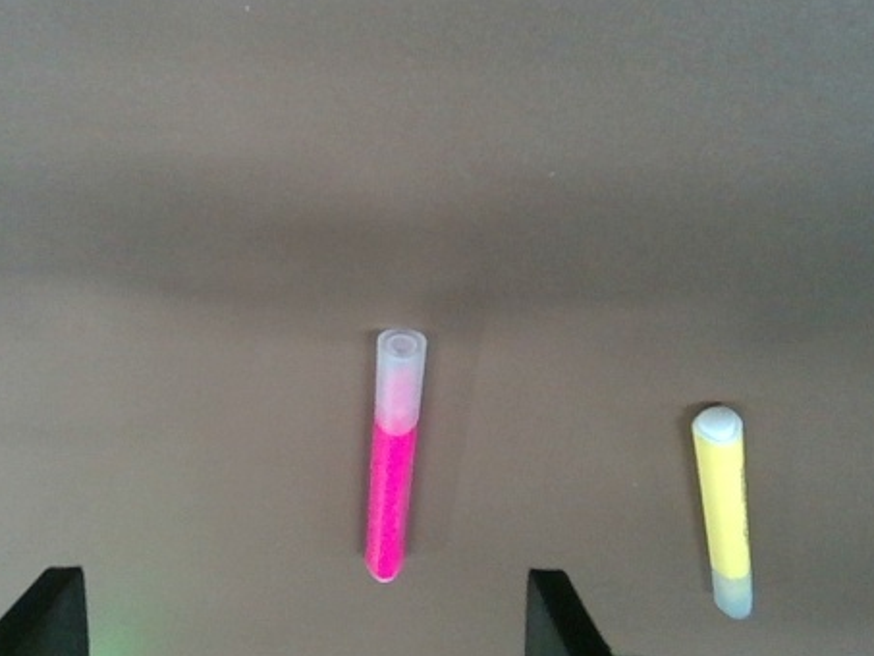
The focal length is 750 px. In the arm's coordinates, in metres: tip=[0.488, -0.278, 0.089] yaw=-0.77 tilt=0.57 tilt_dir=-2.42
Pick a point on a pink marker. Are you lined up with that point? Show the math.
Pink marker: at (400, 348)
Going straight down, the gripper lands at: (333, 338)
Gap right in the picture: about 0.021 m
Gap up in the picture: about 0.000 m
Picture right, in the arm's axes = (cos(yaw), sin(yaw)) = (cos(-0.77), sin(-0.77)) = (0.718, -0.696)
Picture up, in the arm's axes = (-sin(yaw), cos(yaw)) = (0.696, 0.718)
Move = gap right * picture right + gap up * picture up = 0.021 * (0.718, -0.696) + 0.000 * (0.696, 0.718) = (0.015, -0.015) m
Target = tip + move = (0.488, -0.278) + (0.015, -0.015) = (0.503, -0.293) m
Length of the move = sqrt(0.015^2 + (-0.015)^2) = 0.021 m
Lined up (within 0.02 m)? 0.021 >= 0.02, so no
